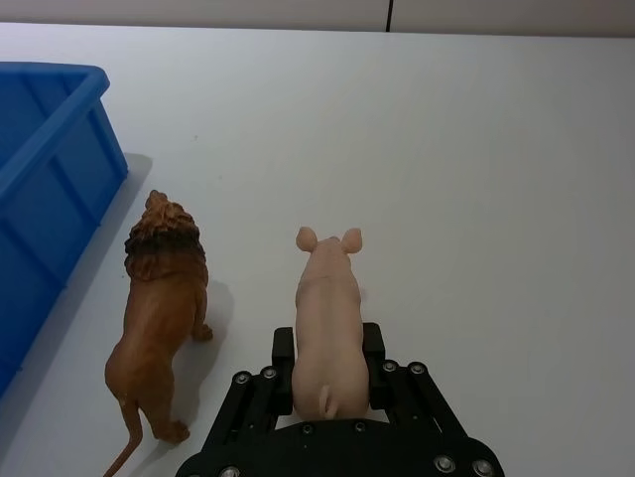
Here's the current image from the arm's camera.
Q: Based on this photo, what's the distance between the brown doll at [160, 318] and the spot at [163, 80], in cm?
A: Approximately 29.5 cm
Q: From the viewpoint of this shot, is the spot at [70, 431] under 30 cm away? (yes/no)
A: Yes
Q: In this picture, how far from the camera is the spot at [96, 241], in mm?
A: Approximately 241 mm
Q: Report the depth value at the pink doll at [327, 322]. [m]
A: Approximately 0.155 m
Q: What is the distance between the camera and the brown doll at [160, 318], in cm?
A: Approximately 15.4 cm
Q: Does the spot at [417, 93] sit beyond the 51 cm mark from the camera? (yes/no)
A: No
